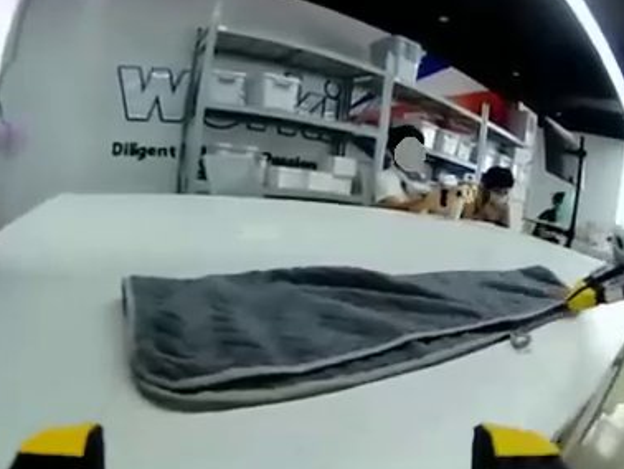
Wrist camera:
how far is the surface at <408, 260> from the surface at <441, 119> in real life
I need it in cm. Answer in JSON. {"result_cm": 398}
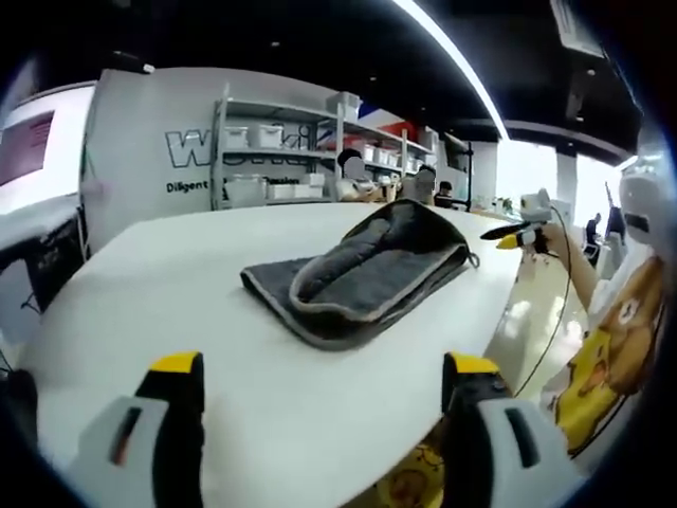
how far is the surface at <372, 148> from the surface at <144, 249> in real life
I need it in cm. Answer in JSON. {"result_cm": 337}
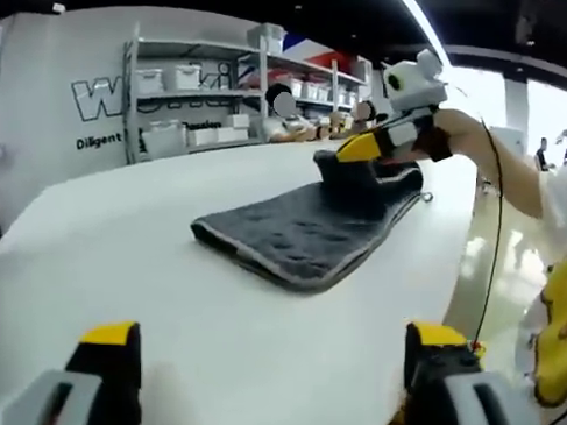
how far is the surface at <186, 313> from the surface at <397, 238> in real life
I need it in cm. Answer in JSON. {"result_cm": 24}
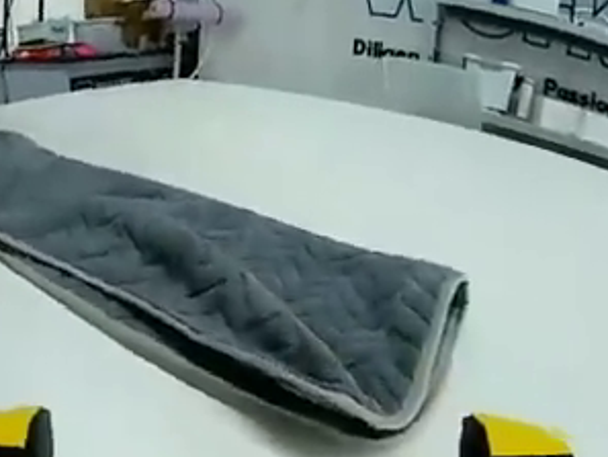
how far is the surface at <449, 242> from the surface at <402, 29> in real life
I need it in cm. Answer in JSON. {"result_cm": 256}
